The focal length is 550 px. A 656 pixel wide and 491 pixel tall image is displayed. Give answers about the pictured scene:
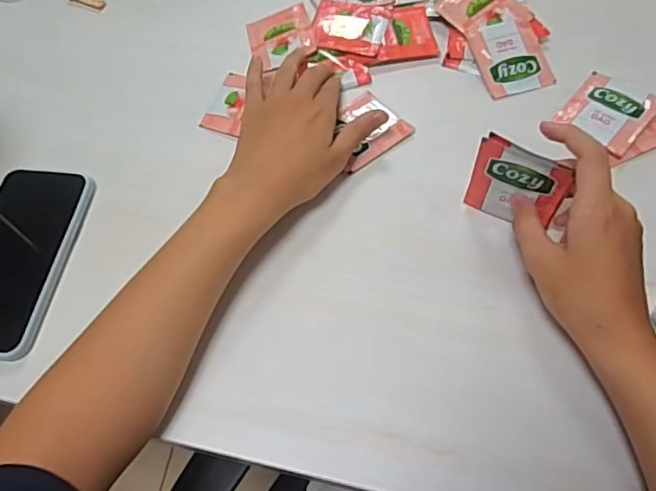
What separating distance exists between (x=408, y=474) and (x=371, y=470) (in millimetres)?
24

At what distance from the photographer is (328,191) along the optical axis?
461 mm

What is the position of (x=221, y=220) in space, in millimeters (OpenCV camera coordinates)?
(-77, -18, 394)

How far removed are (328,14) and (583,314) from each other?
0.370 metres

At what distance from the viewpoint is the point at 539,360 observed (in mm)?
392

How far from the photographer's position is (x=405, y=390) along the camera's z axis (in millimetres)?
391

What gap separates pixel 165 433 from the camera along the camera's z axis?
374 mm

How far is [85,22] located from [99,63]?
0.158 feet

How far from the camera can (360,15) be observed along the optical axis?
541mm

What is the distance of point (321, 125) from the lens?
437 millimetres

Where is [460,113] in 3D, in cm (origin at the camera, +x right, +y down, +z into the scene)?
(12.0, -12.0, 50.2)

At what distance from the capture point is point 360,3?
55.3cm

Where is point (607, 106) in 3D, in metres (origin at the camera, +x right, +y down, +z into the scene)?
(0.245, -0.122, 0.488)

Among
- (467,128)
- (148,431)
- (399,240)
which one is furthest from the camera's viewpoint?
(467,128)

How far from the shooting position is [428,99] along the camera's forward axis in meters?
0.513

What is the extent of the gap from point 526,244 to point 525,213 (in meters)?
0.024

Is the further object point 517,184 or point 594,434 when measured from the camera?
point 517,184

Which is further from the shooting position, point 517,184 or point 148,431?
point 517,184

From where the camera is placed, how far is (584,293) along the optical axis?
1.170ft

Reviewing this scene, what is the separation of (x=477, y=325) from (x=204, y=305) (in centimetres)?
19.6

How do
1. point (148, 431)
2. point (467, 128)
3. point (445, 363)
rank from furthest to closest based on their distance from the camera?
point (467, 128) > point (445, 363) > point (148, 431)

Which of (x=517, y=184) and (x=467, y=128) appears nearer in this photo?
(x=517, y=184)
